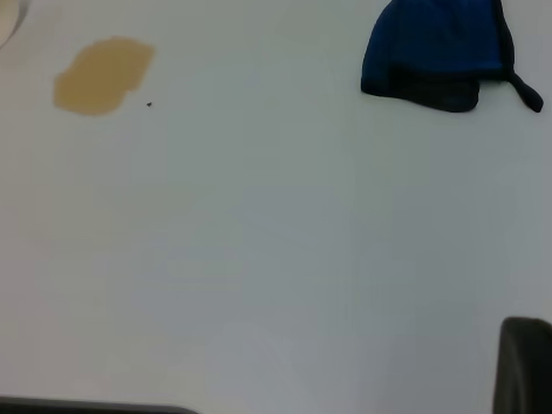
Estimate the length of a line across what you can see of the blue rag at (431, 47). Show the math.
Physical size ≈ 12.5 cm
Endpoints: (369, 47), (514, 49)
Apparent size = √((514 − 369)² + (49 − 47)²) = 145 px
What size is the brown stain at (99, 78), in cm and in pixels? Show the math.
Physical size ≈ 9.0 cm
Endpoints: (68, 110), (138, 41)
Apparent size = √((138 − 68)² + (110 − 41)²) = 98 px
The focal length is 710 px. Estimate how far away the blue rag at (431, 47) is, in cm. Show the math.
Depth = focal length × physical size / apparent size = 710 × 12.5 / 145 = 61.2 cm
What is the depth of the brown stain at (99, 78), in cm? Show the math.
Depth = focal length × physical size / apparent size = 710 × 9.0 / 98 = 65.2 cm
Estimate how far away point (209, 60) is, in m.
0.63
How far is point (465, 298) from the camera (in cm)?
50.3
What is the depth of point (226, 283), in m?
0.52
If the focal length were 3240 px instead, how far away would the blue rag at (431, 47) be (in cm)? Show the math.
Depth = focal length × physical size / apparent size = 3240 × 12.5 / 145 = 279.3 cm
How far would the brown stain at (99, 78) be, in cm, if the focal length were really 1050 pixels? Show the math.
Depth = focal length × physical size / apparent size = 1050 × 9.0 / 98 = 96.4 cm
